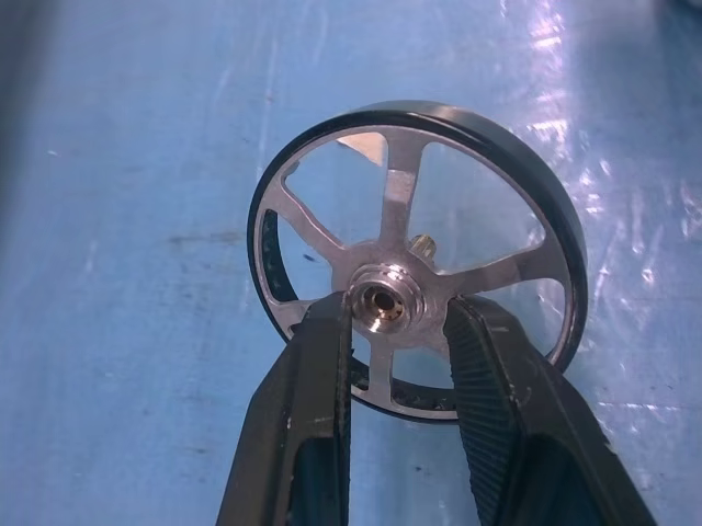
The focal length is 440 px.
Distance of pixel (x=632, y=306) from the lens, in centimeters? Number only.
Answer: 14.9
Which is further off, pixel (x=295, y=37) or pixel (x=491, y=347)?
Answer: pixel (x=295, y=37)
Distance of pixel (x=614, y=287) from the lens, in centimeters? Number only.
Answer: 15.3
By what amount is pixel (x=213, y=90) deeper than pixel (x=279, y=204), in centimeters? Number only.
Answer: 14.9
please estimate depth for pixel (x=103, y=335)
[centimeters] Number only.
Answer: 25.2
